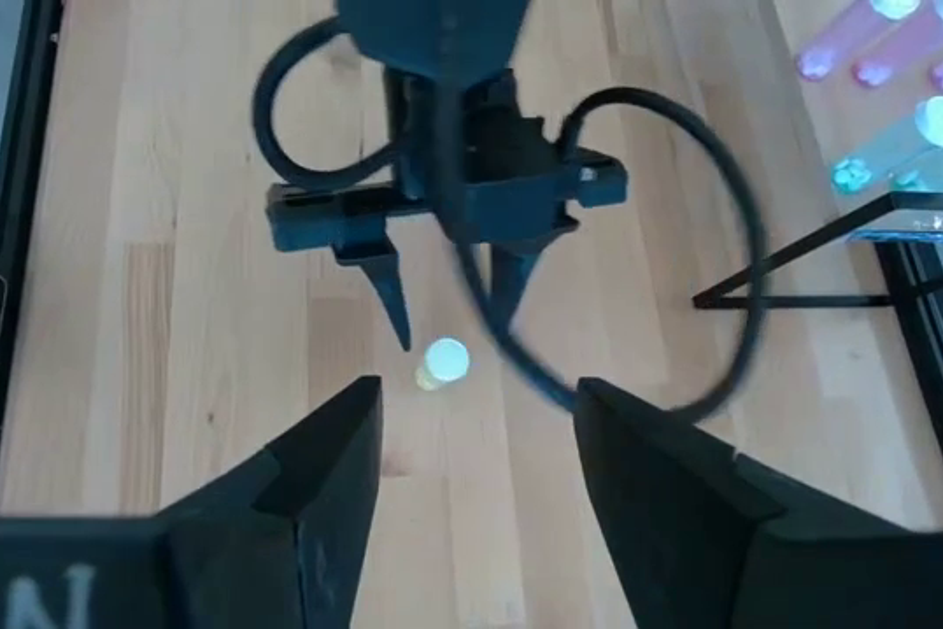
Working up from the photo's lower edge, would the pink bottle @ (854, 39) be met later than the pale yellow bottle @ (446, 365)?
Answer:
yes
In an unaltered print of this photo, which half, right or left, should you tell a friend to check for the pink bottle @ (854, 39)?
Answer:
right
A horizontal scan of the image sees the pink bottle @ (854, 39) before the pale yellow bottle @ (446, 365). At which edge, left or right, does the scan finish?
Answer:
left
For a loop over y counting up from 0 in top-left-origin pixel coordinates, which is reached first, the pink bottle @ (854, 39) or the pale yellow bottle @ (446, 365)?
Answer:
the pink bottle
